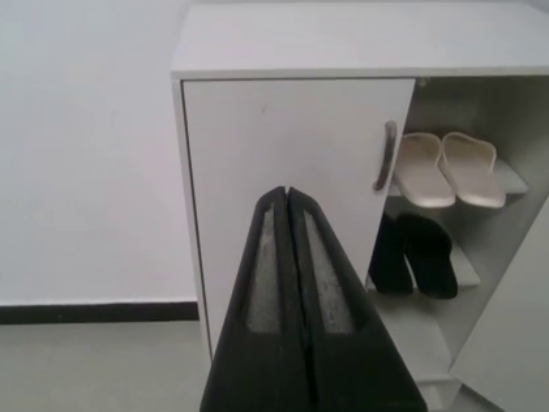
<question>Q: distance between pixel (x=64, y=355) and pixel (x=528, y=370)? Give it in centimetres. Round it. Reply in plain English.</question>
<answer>The distance from pixel (x=64, y=355) to pixel (x=528, y=370) is 85 cm.</answer>
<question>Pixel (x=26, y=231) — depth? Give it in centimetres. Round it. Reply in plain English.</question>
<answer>In camera coordinates, pixel (x=26, y=231) has a depth of 77 cm.</answer>
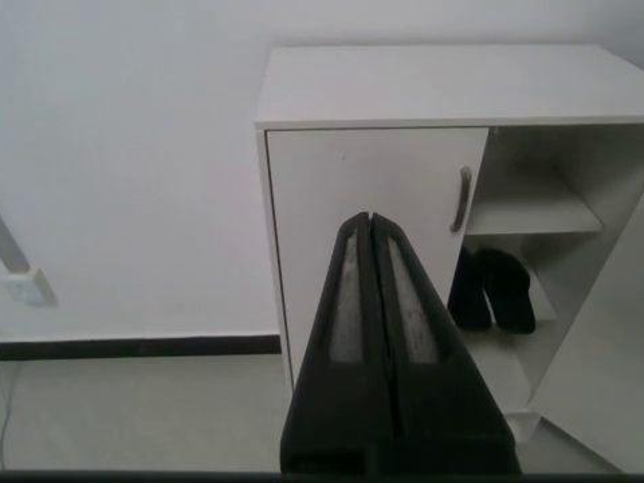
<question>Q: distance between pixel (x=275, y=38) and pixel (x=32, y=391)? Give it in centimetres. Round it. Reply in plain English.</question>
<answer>The distance from pixel (x=275, y=38) to pixel (x=32, y=391) is 88 cm.</answer>
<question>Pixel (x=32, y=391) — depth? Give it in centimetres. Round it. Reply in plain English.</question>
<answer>In camera coordinates, pixel (x=32, y=391) has a depth of 94 cm.</answer>
